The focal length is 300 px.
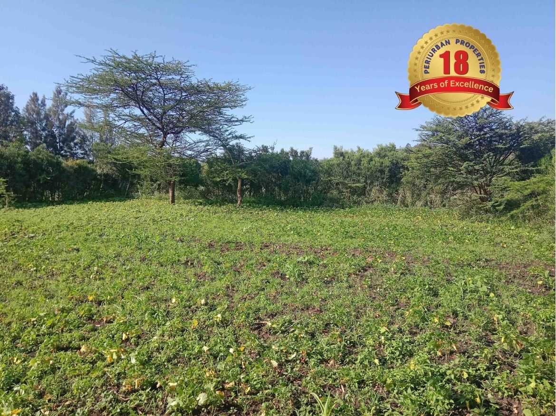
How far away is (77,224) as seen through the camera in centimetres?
773

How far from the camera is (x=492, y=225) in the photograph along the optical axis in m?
8.09

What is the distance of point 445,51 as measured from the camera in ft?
11.0

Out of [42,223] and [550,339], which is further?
[42,223]

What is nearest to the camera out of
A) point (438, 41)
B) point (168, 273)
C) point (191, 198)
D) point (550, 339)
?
point (550, 339)

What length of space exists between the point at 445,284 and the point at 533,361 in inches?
76.4

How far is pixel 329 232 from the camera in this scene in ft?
23.9

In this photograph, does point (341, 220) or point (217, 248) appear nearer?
point (217, 248)

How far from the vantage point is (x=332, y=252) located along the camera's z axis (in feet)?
18.4

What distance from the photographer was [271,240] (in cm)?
652

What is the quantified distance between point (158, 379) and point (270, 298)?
5.33ft

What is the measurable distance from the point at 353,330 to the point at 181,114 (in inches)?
478

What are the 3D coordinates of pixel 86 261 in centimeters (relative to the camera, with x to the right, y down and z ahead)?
(-305, 85, 485)

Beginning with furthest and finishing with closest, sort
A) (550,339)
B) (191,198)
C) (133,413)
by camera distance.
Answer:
(191,198), (550,339), (133,413)

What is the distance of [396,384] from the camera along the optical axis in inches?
84.3

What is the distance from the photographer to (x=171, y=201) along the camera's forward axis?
13.1 metres

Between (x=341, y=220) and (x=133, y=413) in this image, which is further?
(x=341, y=220)

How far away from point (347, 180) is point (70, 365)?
12.9 m

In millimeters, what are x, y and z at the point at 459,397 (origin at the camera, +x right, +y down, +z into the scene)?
(1216, 1272, 2037)

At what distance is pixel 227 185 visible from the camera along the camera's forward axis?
14.9 metres

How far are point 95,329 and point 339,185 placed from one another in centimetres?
1253

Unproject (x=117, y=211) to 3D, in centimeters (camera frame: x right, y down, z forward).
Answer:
(-557, 12, 1055)

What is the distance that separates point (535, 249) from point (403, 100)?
168 inches
